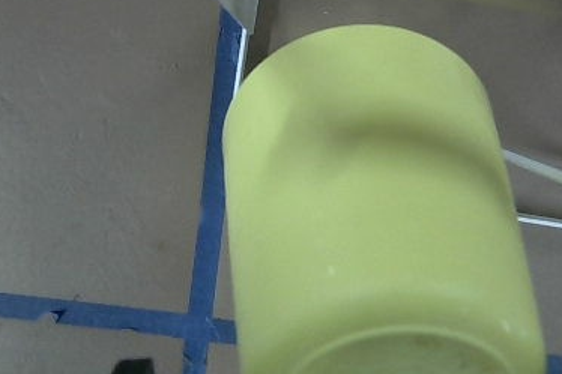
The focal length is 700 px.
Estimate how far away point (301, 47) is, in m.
0.175
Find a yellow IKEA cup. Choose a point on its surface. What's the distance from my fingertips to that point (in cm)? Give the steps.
Where the fingertips would meet: pixel (356, 373), depth: about 16.0 cm
Yellow IKEA cup: pixel (394, 358), depth: about 12.1 cm
Ahead = object depth - fingertip depth = 12.1 - 16.0 = -3.9 cm
Right of the fingertips: about 0.4 cm
Down from the fingertips: about -1.7 cm
Distance = sqrt(ahead^2 + right^2 + down^2) = sqrt((-3.9)^2 + 0.4^2 + (-1.7)^2) = 4.3 cm
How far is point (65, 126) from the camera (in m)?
0.278
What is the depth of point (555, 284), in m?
0.285
